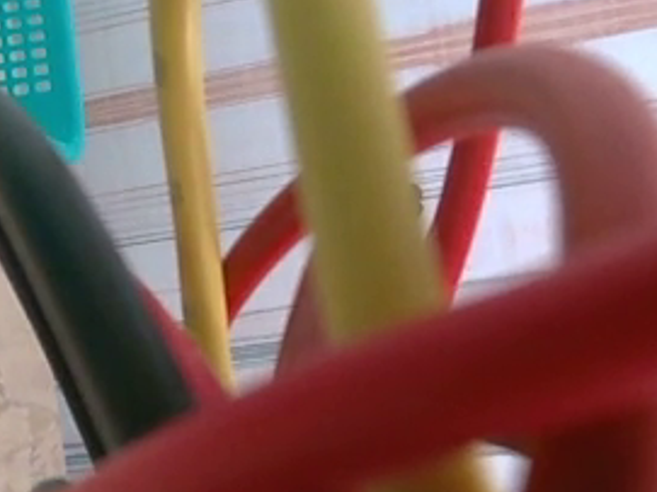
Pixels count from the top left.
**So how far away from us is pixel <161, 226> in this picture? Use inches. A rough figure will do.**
32 in.

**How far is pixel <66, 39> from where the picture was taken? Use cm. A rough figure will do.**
58 cm.

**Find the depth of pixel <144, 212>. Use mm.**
814 mm.

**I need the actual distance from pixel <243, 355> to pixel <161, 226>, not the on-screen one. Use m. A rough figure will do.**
0.13 m.

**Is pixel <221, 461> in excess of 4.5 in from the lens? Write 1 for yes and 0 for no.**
0

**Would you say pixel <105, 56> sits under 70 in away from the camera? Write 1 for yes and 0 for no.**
1

